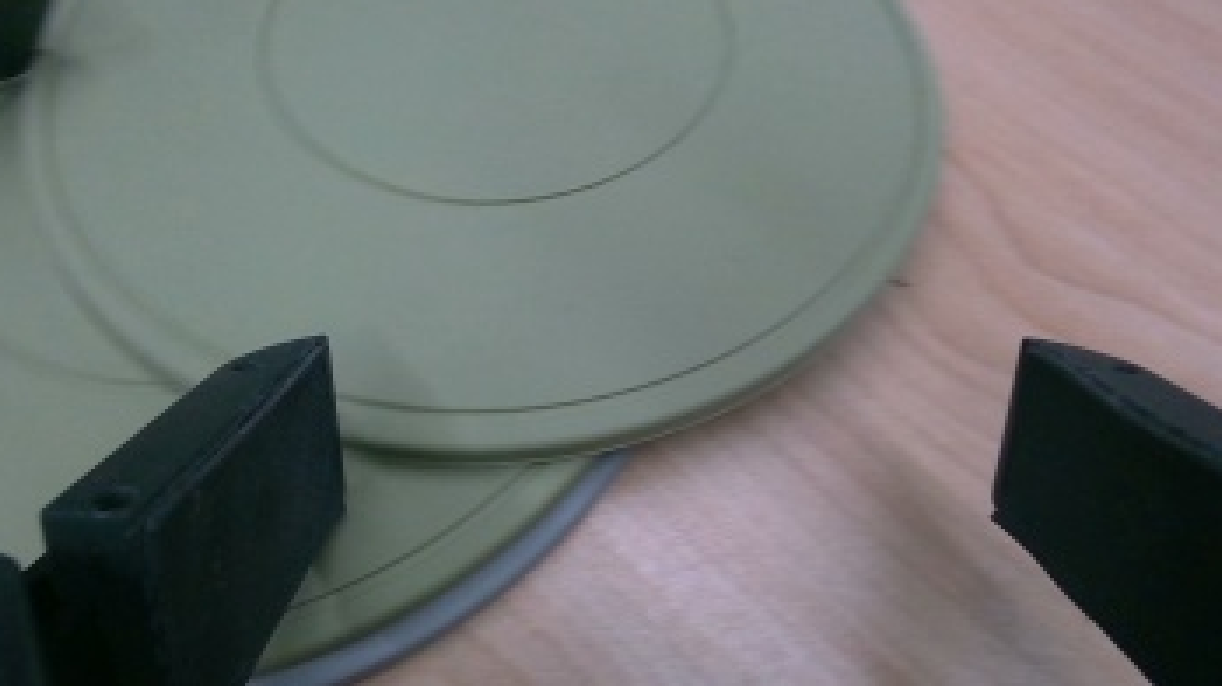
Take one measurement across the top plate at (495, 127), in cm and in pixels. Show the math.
True span ≈ 15.0 cm
Edges: (36, 180), (933, 180)
Span in the image = 933 - 36 = 897 px
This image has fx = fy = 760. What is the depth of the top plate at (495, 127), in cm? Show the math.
Depth = focal length × true span / span in the image = 760 × 15.0 / 897 = 12.7 cm
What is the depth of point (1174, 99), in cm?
15.5
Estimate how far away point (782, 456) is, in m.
0.12
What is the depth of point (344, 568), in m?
0.10
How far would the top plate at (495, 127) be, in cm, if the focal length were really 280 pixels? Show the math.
Depth = focal length × true span / span in the image = 280 × 15.0 / 897 = 4.7 cm
